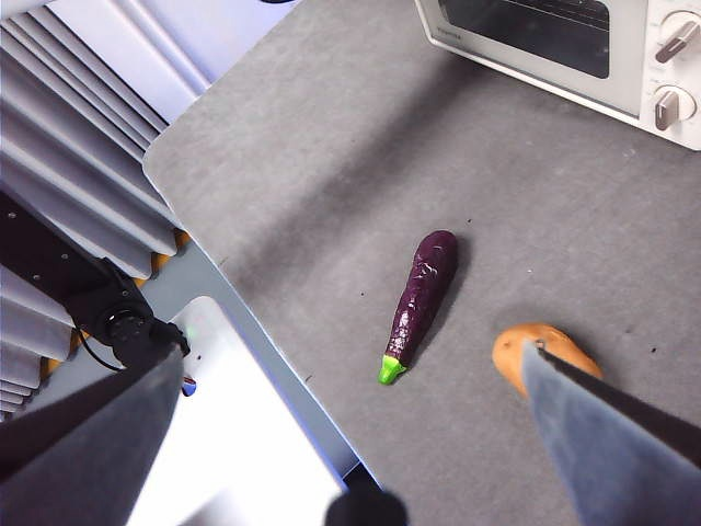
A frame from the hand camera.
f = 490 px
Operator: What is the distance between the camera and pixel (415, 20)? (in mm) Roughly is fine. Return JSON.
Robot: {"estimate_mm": 720}
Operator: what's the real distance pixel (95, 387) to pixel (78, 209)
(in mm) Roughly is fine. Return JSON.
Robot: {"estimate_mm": 1670}
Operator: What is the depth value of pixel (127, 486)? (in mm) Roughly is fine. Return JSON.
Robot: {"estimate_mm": 103}
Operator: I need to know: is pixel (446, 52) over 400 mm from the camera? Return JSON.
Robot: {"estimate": true}
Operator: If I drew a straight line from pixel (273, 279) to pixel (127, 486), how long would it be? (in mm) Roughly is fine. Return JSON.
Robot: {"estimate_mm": 515}
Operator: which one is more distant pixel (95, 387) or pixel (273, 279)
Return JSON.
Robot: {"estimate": "pixel (273, 279)"}
